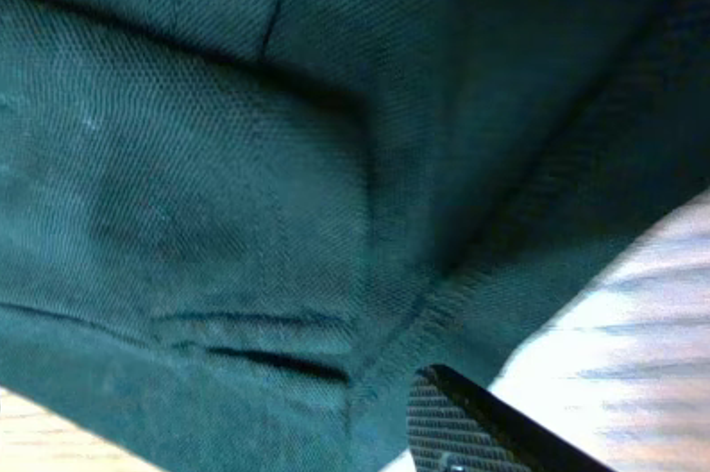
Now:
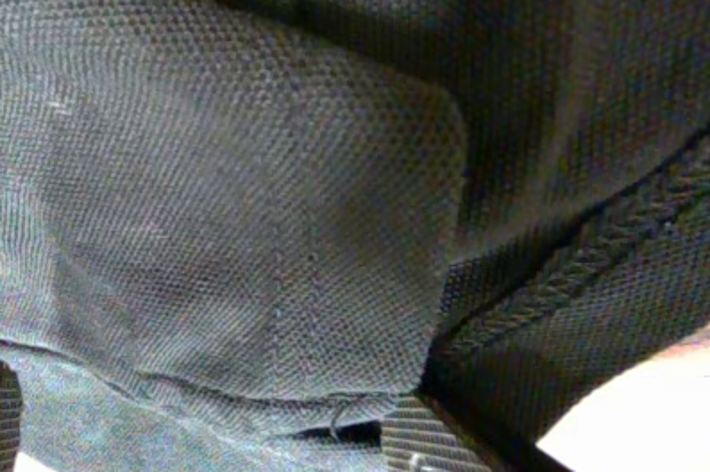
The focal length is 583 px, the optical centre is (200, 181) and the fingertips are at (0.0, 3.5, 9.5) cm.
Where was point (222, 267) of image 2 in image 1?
[215, 234]
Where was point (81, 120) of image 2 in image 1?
[106, 134]
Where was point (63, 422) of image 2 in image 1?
[76, 378]
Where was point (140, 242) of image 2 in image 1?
[150, 223]
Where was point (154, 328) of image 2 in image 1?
[167, 281]
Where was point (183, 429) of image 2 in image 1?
[178, 378]
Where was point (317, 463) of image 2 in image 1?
[286, 392]
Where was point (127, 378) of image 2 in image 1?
[143, 324]
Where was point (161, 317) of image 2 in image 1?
[172, 274]
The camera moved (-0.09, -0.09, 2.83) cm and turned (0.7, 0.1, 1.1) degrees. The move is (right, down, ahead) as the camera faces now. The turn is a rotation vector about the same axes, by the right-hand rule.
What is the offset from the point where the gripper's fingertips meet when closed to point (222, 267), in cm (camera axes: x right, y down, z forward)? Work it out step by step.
Match in image 1: (215, 234)
Lens distortion: small
Without the rotation = (215, 234) rotated by (-0.7, -0.1, -1.1) degrees = (215, 241)
Parallax in y = 241 - 267 = -26 px
Pixels from centre = 241 - 181 = 60 px
Depth = (focal length * move down - pixels from centre * move ahead) / parallax = (583 * (-0.09) - 60 * 2.83) / (-26) = (-52.47 - 169.8) / (-26) = -222.27 / (-26) = 8.5 cm
Right of the camera = (x - centre x) * depth / focal length = (222 - 200) * 8.5 / 583 = 0.3 cm
Down from the camera = (y - centre y) * depth / focal length = (267 - 181) * 8.5 / 583 = 1.3 cm
From the fingertips = (right, down, depth) - fingertips = (0.3, 1.3, 8.5) - (0.0, 3.5, 9.5) = (0.3, -2.2, -1.0) cm
Between the fingers? no
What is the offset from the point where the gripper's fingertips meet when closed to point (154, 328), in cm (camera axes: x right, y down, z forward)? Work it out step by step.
Match in image 1: (167, 281)
Lens distortion: small
Without the rotation = (167, 281) rotated by (-0.7, -0.1, -1.1) degrees = (168, 289)
Parallax in y = 289 - 328 = -39 px
Pixels from centre = 289 - 181 = 108 px
Depth = (focal length * move down - pixels from centre * move ahead) / parallax = (583 * (-0.09) - 108 * 2.83) / (-39) = (-52.47 - 305.64) / (-39) = -358.11 / (-39) = 9.2 cm
Right of the camera = (x - centre x) * depth / focal length = (154 - 200) * 9.2 / 583 = -0.7 cm
Down from the camera = (y - centre y) * depth / focal length = (328 - 181) * 9.2 / 583 = 2.3 cm
From the fingertips = (right, down, depth) - fingertips = (-0.7, 2.3, 9.2) - (0.0, 3.5, 9.5) = (-0.7, -1.2, -0.3) cm
Between the fingers? maybe
